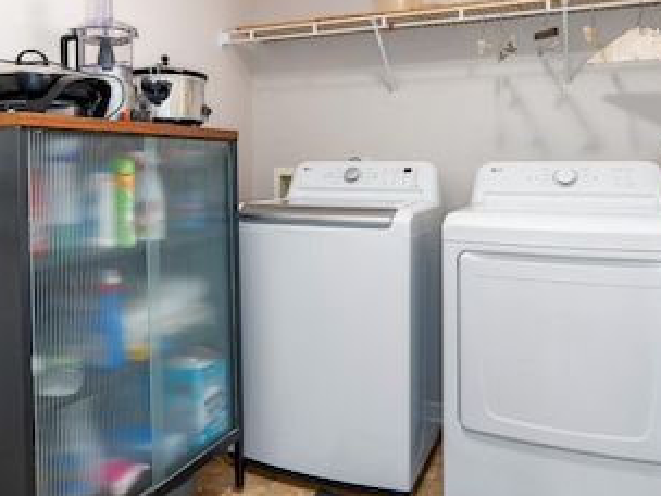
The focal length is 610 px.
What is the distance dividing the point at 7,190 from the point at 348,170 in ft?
4.88

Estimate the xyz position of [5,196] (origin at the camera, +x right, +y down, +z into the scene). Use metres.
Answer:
(-0.72, -0.11, 1.29)

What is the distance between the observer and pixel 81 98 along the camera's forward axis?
149cm

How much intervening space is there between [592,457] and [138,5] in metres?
2.11

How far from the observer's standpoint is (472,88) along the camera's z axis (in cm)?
263

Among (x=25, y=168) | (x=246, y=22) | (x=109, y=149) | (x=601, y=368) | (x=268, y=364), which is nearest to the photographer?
(x=25, y=168)

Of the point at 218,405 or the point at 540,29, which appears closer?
the point at 218,405

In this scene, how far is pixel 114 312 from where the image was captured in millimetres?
1614

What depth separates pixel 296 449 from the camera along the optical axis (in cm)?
226

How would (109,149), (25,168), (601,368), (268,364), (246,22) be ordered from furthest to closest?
(246,22) > (268,364) > (601,368) > (109,149) > (25,168)

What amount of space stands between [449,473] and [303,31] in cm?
180

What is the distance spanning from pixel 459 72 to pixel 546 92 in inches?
14.2

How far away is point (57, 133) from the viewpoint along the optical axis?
137 cm

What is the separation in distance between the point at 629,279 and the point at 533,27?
48.9 inches

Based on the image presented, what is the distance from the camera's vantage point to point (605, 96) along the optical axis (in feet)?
8.09

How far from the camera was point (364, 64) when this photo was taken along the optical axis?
2786 mm

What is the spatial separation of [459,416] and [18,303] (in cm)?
136

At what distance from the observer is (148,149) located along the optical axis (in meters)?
1.69

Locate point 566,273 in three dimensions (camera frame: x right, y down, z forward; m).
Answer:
(0.66, 0.06, 1.83)

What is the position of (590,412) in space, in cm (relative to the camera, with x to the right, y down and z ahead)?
(72, 45, 186)

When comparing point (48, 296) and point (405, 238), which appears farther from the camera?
point (405, 238)

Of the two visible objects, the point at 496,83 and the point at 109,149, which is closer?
the point at 109,149

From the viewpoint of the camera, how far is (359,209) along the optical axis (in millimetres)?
2160
